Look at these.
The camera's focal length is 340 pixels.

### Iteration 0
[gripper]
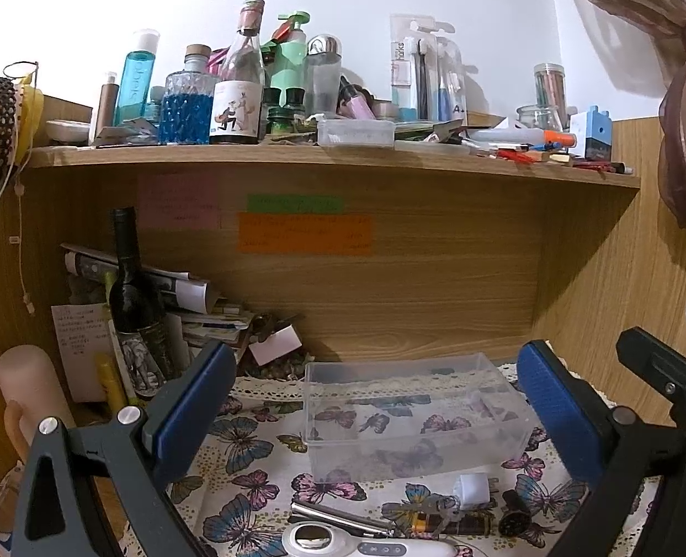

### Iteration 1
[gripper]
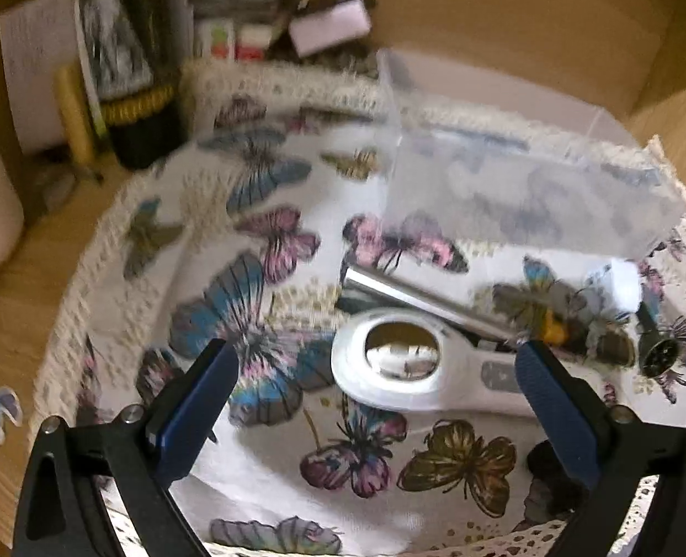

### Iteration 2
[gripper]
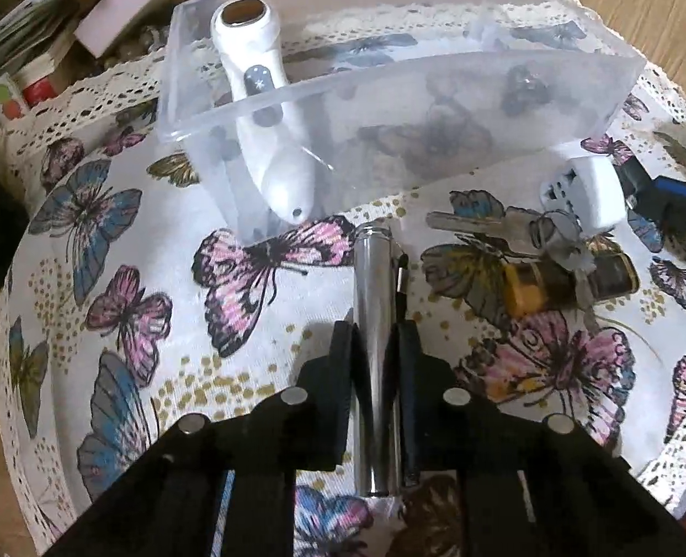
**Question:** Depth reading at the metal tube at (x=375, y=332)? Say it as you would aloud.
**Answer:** twelve centimetres

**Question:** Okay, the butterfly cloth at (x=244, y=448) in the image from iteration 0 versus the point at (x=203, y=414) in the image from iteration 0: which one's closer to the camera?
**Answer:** the point at (x=203, y=414) in the image from iteration 0

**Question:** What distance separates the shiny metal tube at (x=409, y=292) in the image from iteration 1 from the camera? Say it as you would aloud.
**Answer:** eighteen centimetres

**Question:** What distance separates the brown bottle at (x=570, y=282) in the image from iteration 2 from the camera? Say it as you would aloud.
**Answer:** twelve centimetres

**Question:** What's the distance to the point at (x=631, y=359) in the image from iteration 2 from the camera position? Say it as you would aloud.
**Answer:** eleven centimetres

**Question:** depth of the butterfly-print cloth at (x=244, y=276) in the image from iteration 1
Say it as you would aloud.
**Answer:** eighteen centimetres

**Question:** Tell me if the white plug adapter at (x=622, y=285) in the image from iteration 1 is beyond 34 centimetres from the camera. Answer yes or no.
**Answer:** no

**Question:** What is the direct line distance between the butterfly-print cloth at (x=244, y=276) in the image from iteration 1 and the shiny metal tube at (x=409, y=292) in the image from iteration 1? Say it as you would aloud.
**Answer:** nine centimetres

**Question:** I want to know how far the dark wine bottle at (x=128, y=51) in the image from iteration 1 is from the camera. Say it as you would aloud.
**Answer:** sixteen centimetres

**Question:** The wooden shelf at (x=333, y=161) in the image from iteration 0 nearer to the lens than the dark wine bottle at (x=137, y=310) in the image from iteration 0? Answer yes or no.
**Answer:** yes

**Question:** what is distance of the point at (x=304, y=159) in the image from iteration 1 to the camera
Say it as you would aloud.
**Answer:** twenty-four centimetres

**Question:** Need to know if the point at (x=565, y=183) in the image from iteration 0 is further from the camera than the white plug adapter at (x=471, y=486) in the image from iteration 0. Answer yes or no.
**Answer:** yes

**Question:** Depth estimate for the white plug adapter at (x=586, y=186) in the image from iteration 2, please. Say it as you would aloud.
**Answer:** twelve centimetres

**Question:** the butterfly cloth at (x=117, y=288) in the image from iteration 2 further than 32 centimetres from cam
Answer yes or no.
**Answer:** no

